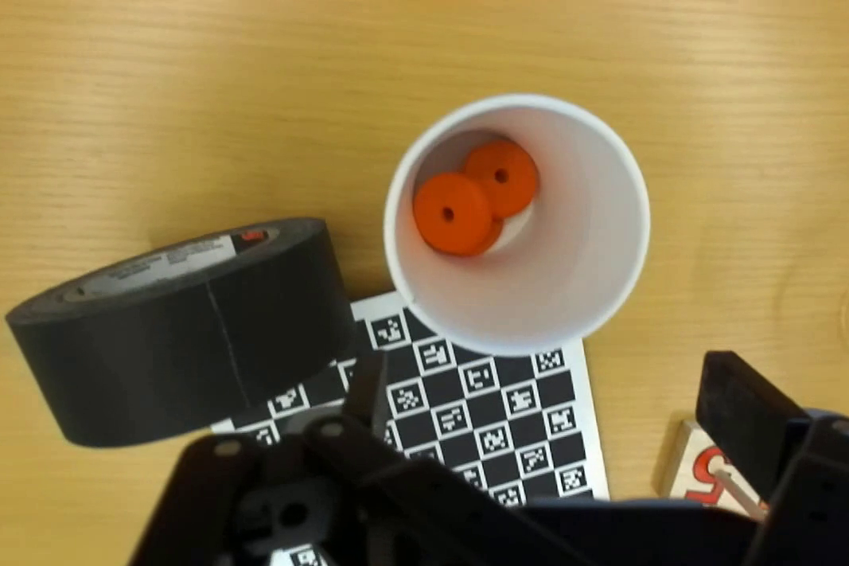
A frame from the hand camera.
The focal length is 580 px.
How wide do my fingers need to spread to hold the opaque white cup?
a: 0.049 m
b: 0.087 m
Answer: b
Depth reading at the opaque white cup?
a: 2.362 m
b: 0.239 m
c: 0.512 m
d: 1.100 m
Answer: b
